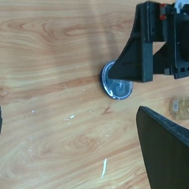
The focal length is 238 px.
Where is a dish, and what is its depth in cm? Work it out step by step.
Pixel: (116, 88)
Opposite edges: (102, 67), (127, 97)
Apparent size = √((127 − 102)² + (97 − 67)²) = 39 px
Real size ≈ 7.5 cm
Distance from the camera = focal length × real size ÷ apparent size = 238 × 7.5 ÷ 39 = 45.8 cm
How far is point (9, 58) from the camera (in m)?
0.36
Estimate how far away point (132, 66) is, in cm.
33.0
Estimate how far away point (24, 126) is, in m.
0.35
